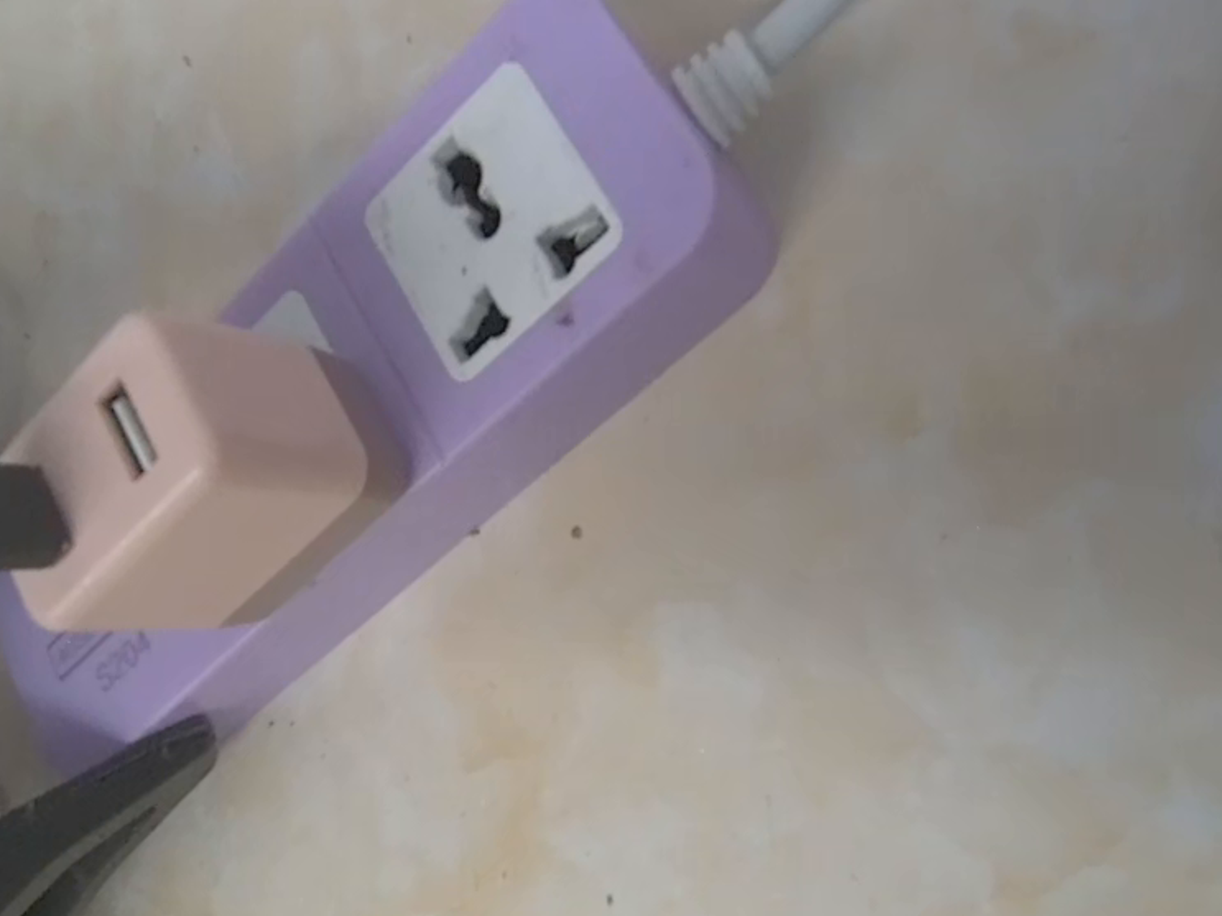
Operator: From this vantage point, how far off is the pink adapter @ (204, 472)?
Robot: 14.2 cm
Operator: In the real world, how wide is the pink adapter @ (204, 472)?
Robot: 4.9 cm
